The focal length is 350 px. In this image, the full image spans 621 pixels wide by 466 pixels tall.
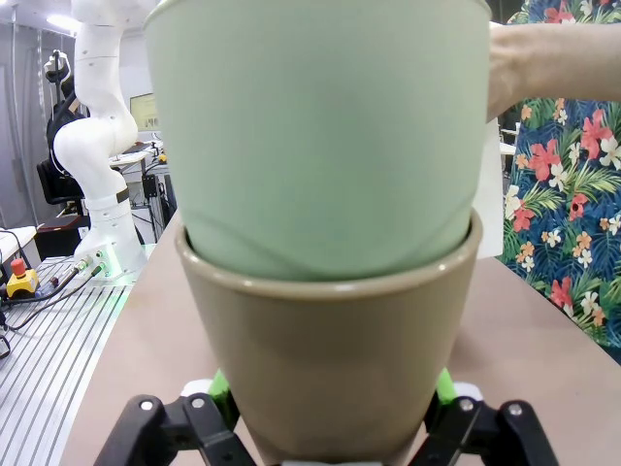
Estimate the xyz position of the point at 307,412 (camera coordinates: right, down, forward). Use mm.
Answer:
(-1, 41, 78)

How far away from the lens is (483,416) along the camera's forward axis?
0.284 ft

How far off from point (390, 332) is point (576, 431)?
1.059 ft

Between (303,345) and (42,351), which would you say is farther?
(42,351)

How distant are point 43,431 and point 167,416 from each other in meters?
0.514

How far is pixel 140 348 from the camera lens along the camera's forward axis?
0.367 meters

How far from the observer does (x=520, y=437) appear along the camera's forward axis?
69 mm

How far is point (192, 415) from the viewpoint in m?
0.087

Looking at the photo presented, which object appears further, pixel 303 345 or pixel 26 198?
pixel 26 198

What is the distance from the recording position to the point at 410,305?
6.4 centimetres

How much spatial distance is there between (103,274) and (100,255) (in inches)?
1.84

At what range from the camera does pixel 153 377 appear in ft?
1.066

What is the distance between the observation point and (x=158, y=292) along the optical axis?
482 millimetres

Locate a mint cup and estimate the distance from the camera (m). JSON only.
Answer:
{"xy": [320, 125], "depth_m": 0.053}

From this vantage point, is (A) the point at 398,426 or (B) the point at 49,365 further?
(B) the point at 49,365

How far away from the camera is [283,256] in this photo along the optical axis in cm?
6.4

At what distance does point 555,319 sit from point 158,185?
241.5 cm

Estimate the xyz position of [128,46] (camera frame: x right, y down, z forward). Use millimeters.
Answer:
(-2237, -2421, 3381)

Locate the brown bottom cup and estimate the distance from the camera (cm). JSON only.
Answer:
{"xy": [331, 358], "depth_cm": 6.8}
